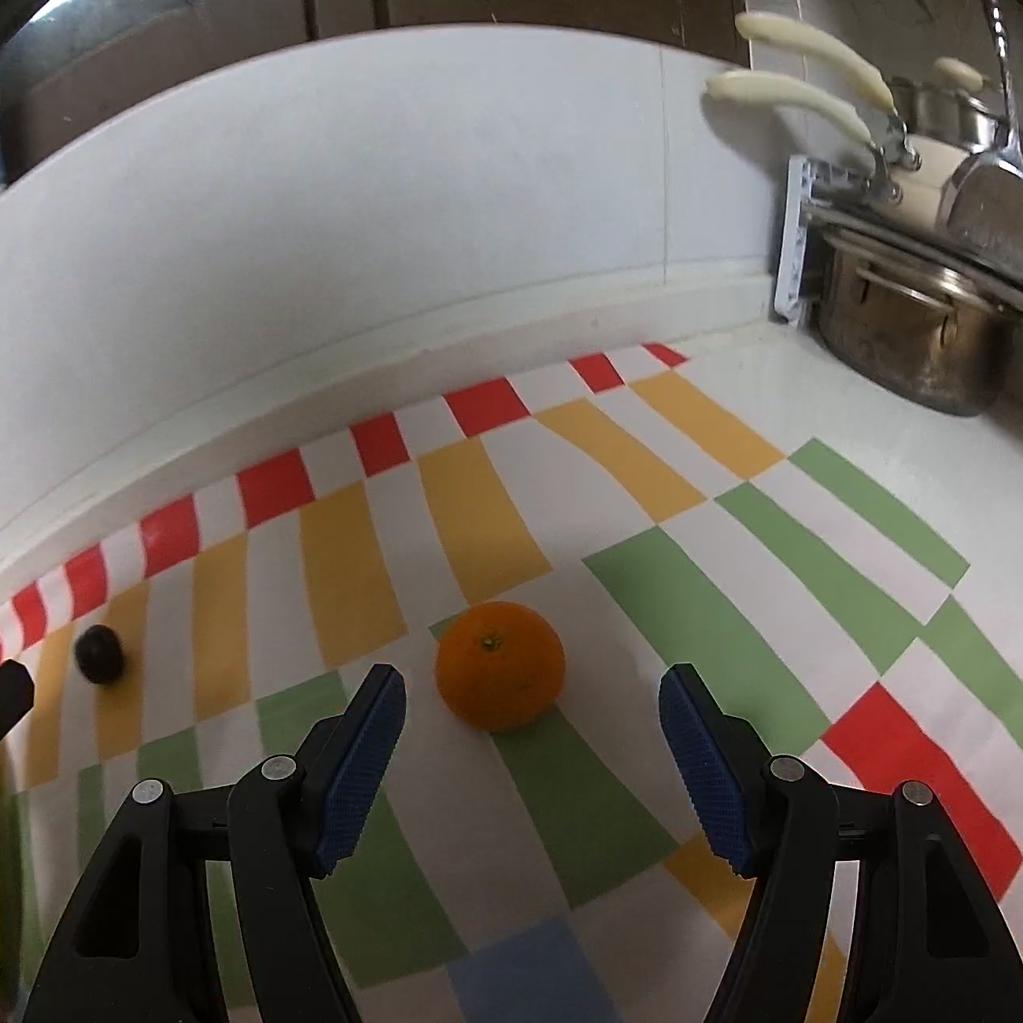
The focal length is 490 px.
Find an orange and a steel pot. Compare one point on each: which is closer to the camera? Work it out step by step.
Orange: at (500, 666), depth: about 13.6 cm
Steel pot: at (919, 331), depth: about 24.9 cm
Comparison: 13.6 < 24.9
Closer: orange
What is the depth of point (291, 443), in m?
0.257
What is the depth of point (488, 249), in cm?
25.9
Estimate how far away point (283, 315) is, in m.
0.224
